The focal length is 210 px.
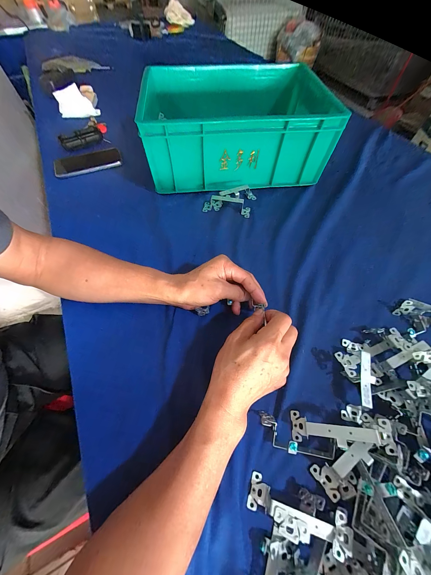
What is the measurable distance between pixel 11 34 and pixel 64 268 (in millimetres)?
1831

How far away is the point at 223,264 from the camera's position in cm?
29.0

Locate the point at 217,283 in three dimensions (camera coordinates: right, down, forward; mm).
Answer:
(3, -6, 284)

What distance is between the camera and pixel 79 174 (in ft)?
1.697

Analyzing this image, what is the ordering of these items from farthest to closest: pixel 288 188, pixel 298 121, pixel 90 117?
pixel 90 117 → pixel 288 188 → pixel 298 121

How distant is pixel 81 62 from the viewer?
0.869 meters

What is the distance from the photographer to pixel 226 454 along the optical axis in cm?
21.8

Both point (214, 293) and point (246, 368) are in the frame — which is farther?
point (214, 293)

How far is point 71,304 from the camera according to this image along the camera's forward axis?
1.117 feet

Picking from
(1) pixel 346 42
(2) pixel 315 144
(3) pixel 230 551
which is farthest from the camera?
(1) pixel 346 42

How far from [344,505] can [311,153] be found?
0.568m

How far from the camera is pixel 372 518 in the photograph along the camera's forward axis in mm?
212

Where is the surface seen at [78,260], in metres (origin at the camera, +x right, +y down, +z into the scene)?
(-0.209, -0.042, 0.314)

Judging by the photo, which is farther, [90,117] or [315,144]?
[90,117]

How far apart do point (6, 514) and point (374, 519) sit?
1.572 ft

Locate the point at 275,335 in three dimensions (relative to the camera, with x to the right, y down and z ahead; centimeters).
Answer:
(6.8, 5.5, 23.5)

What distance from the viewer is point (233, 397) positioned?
225mm

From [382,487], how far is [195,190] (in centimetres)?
56.6

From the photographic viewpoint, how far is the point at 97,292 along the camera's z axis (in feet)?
1.049

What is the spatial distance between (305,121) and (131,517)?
597 millimetres

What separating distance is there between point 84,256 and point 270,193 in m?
0.415

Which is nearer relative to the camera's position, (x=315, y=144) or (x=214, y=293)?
(x=214, y=293)

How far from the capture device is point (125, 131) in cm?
128.8
